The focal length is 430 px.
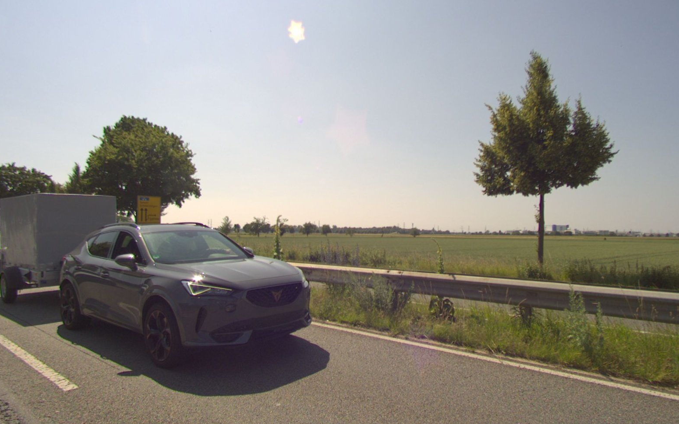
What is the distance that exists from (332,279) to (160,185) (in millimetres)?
42121

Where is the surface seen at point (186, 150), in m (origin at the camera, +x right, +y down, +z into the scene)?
(-14.41, -5.59, 40.58)

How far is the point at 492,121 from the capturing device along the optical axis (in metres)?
19.8

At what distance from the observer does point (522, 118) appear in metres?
18.9

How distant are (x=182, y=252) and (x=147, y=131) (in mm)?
40894

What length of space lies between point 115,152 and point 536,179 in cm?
3497

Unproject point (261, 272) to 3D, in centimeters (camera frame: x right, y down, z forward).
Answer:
(-88, 66, 486)

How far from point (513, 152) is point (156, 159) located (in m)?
36.6

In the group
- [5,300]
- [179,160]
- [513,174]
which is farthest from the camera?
[179,160]

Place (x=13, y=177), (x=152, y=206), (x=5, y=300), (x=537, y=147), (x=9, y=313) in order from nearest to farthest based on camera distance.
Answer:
(x=9, y=313) → (x=5, y=300) → (x=537, y=147) → (x=152, y=206) → (x=13, y=177)

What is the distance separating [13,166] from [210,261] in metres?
83.0

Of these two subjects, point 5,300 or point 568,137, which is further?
point 568,137

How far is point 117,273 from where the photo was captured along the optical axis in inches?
203

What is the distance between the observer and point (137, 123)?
43695mm

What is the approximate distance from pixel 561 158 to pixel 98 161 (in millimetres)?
35004

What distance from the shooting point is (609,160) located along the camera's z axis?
57.7 ft

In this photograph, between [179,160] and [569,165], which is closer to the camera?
[569,165]

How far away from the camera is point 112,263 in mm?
5027

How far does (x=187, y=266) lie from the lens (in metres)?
4.68

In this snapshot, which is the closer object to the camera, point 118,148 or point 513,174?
point 513,174

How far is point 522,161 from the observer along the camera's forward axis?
1903 cm

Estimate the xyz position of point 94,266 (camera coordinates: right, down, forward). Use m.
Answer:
(-3.17, 0.69, 5.56)

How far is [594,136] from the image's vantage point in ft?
59.9
